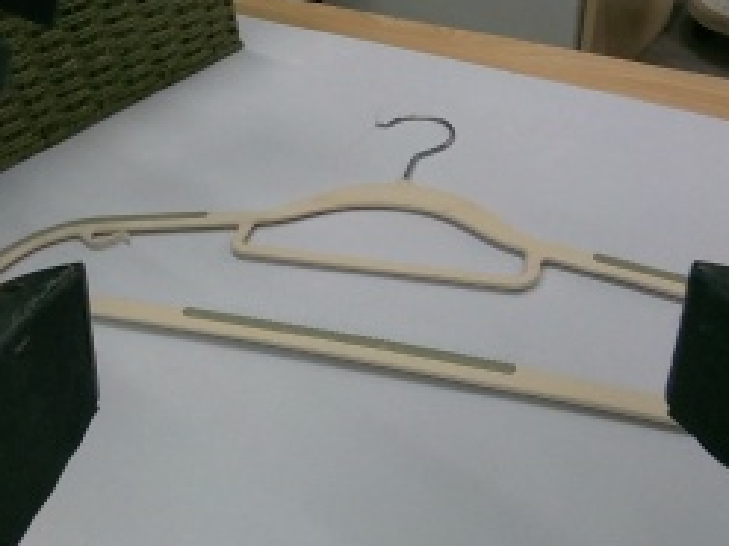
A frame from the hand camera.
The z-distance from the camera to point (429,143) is 40 centimetres.
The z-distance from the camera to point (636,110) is 40 centimetres.
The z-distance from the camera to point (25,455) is 7 centimetres.
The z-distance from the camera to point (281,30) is 56 centimetres.
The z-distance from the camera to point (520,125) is 40 centimetres.
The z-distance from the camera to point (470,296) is 29 centimetres.
